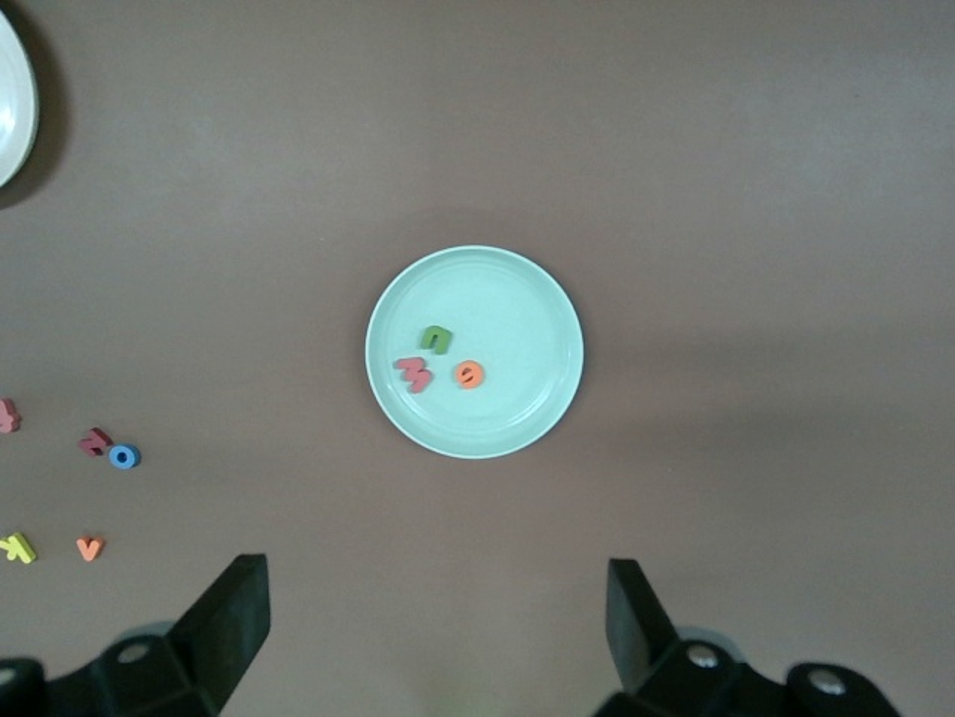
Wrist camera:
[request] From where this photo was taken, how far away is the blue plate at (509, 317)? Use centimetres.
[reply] 53.8 centimetres
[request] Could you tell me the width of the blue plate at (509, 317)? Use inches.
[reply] 7.8 inches
